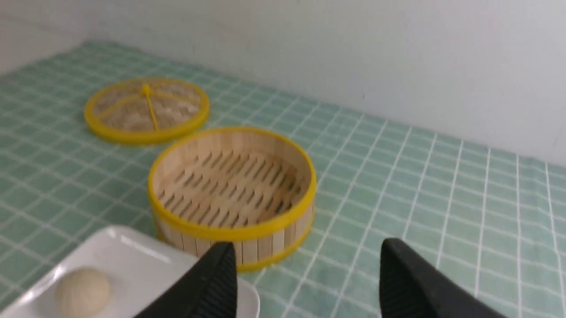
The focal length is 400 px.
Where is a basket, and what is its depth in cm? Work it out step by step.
Pixel: (232, 182)
Opposite edges: (152, 166), (312, 220)
Apparent span = √((312 - 152)² + (220 - 166)²) = 169 px
Physical span ≈ 22.7 cm
Distance from the camera = focal length × physical span / apparent span = 400 × 22.7 / 169 = 53.7 cm
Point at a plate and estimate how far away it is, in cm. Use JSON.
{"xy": [144, 265], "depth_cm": 48.4}
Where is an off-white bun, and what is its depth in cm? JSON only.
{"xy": [83, 286], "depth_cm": 41.8}
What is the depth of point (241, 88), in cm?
88.0
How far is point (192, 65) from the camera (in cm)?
95.5
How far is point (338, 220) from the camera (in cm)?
57.2
